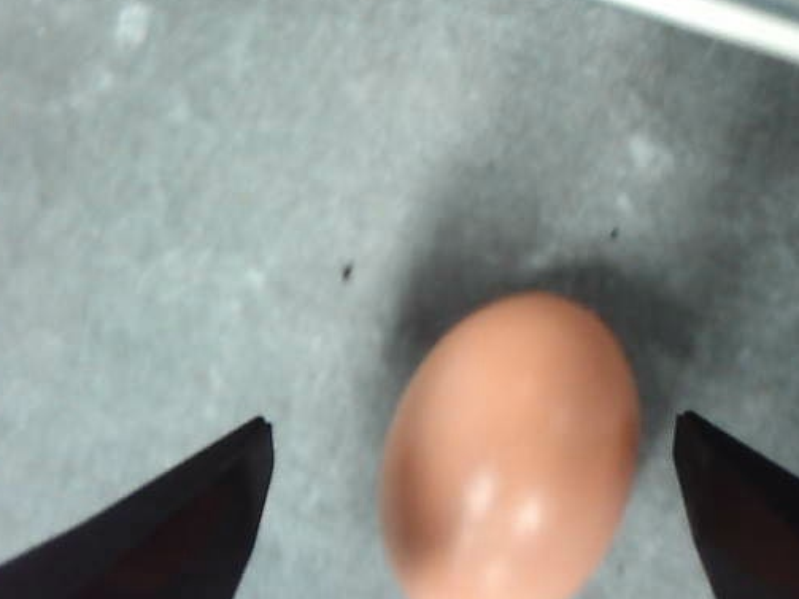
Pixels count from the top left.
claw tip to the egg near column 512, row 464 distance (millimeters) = 14
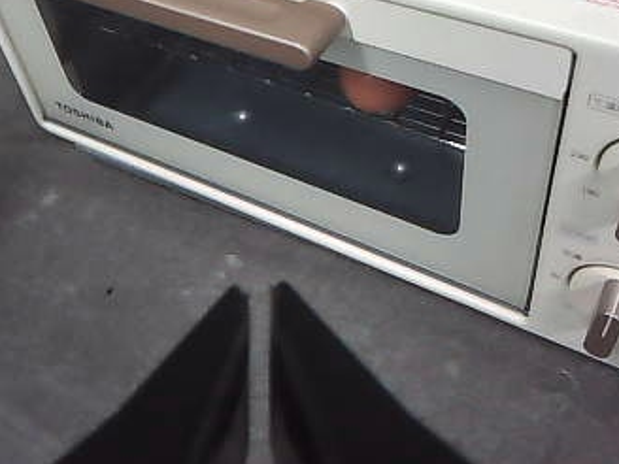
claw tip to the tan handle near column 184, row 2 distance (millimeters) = 215
